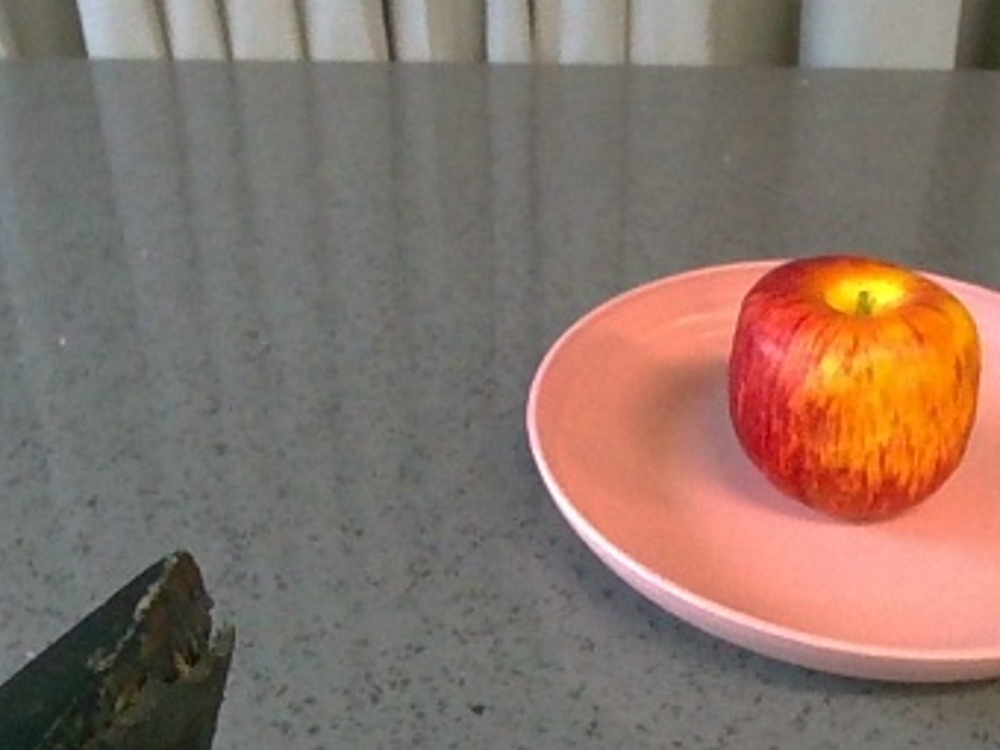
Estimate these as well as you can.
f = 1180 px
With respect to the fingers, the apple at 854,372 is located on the right.
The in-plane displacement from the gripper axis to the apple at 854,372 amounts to 6.4 centimeters right and 9.5 centimeters down.
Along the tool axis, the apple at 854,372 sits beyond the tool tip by 18.1 centimeters.
